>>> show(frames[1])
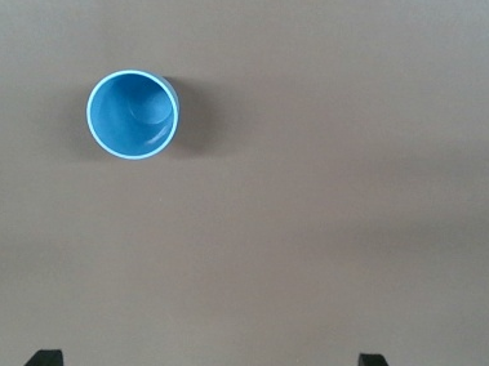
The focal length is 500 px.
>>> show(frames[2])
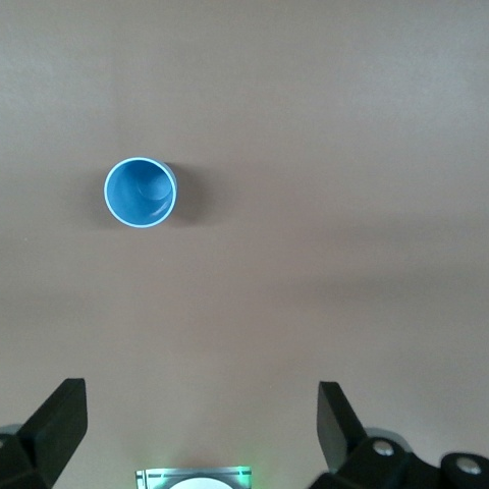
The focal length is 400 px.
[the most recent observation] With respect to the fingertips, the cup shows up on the left side of the frame.
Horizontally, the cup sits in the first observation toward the left.
